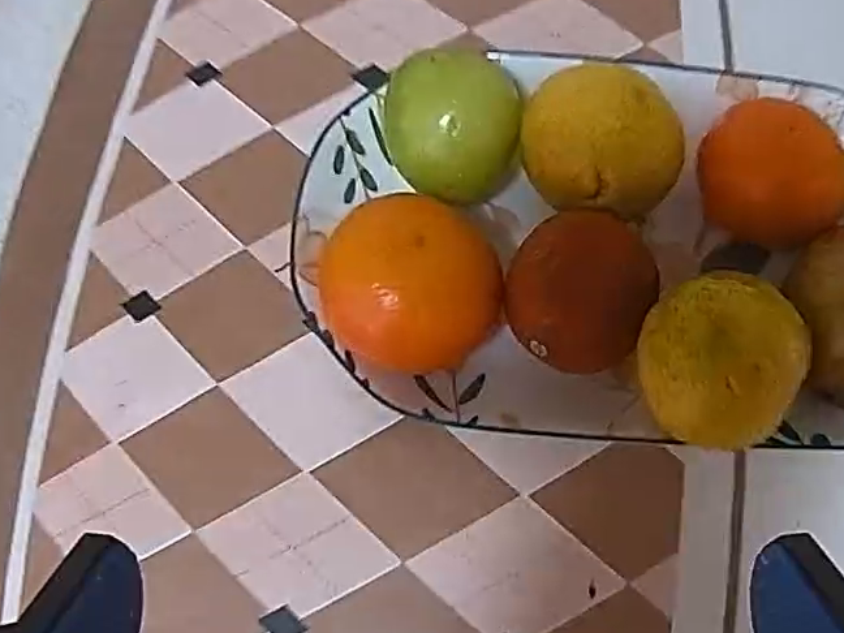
[request] Tell me the distance from the viewpoint to the big orange at 410,283.
a. 0.440 metres
b. 0.747 metres
c. 0.153 metres
d. 0.260 metres
[reply] d
[request] To pick up the big orange at 410,283, how wide is it across?
a. 0.145 metres
b. 0.062 metres
c. 0.095 metres
d. 0.223 metres
[reply] b
[request] Camera-to-lemon-yellow fruit at 722,348 range?
a. 0.233 metres
b. 0.377 metres
c. 0.143 metres
[reply] a
